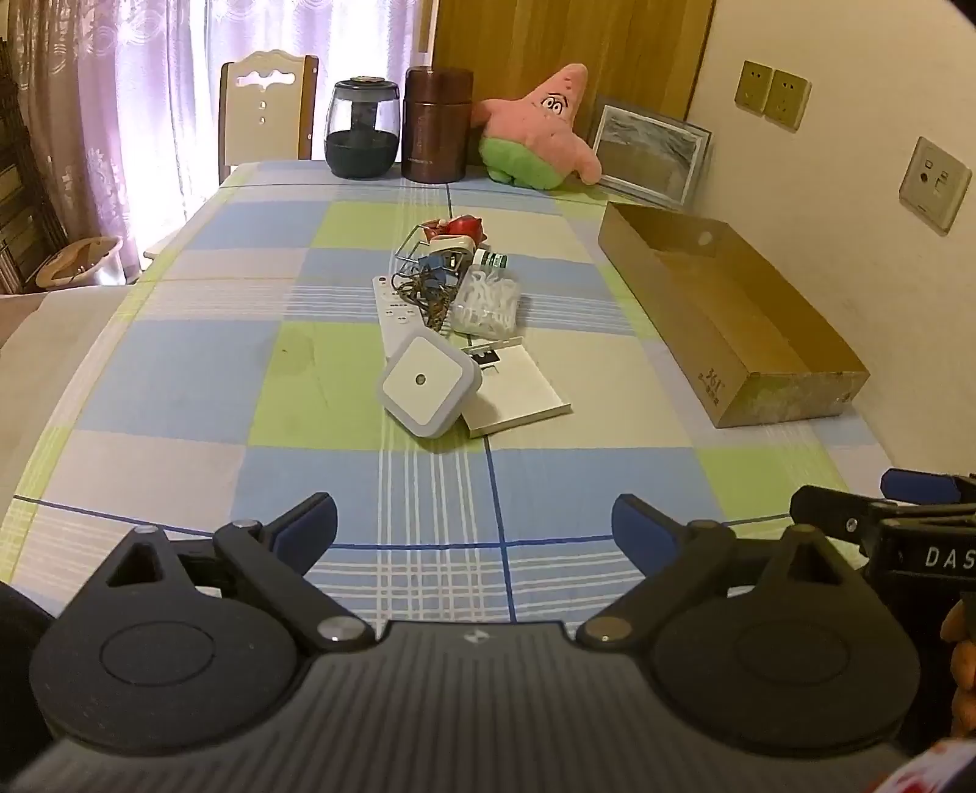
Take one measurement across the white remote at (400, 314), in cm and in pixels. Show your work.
Physical span ≈ 3.7 cm
Edge pixels: (378, 318), (419, 311)
Apparent span = √((419 − 378)² + (318 − 311)²) = 42 px
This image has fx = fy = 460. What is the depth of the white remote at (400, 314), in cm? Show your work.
Depth = focal length × physical span / apparent span = 460 × 3.7 / 42 = 40.5 cm
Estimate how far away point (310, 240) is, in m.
0.514
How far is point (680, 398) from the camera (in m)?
0.388
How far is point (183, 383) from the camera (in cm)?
32.6
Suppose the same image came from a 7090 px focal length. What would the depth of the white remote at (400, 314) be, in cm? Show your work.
Depth = focal length × physical span / apparent span = 7090 × 3.7 / 42 = 624.6 cm
